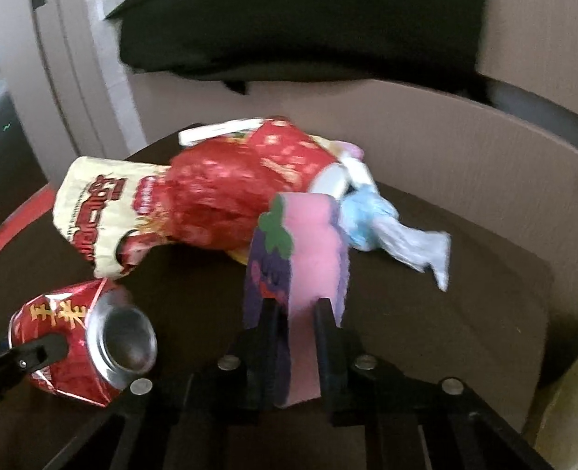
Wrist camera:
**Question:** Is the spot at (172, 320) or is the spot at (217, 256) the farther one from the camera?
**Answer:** the spot at (217, 256)

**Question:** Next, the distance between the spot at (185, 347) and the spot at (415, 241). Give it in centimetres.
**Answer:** roughly 18.1 centimeters

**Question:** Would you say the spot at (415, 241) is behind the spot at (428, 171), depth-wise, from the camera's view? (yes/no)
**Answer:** no

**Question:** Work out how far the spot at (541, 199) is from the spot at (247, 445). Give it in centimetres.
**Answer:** roughly 30.0 centimeters

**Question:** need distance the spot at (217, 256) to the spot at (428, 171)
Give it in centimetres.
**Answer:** roughly 21.9 centimeters

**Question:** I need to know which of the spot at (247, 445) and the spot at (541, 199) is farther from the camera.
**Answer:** the spot at (541, 199)

